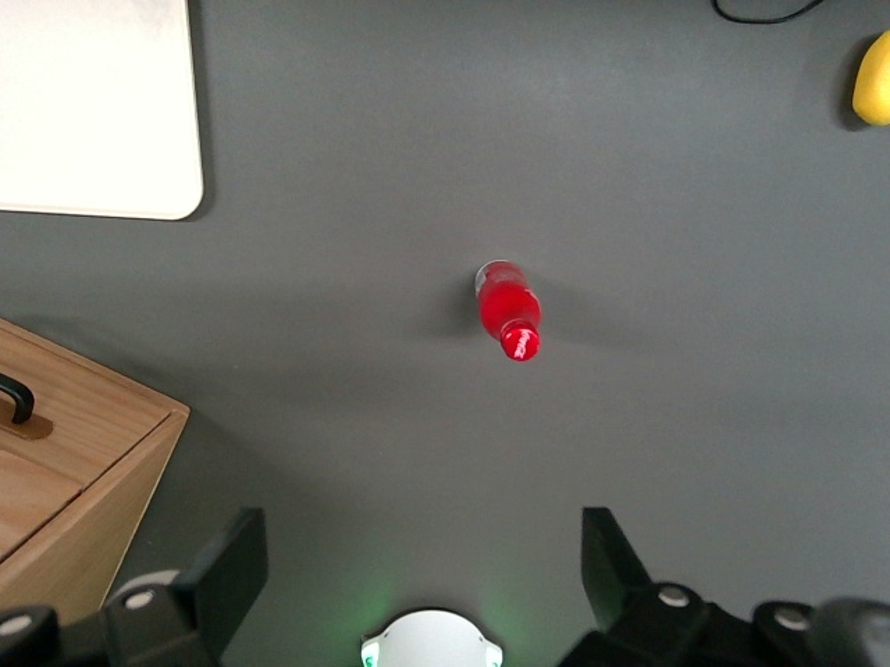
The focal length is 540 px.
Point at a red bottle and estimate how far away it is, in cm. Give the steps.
Location: (509, 307)
Edges: (482, 326), (535, 296)
Span in the image = √((535 − 482)² + (326 − 296)²) = 61 px
True span ≈ 5.2 cm
Distance from the camera = focal length × true span / span in the image = 540 × 5.2 / 61 = 46.0 cm
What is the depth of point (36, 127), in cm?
51.1
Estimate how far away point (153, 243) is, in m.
0.550
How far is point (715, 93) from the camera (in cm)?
51.5
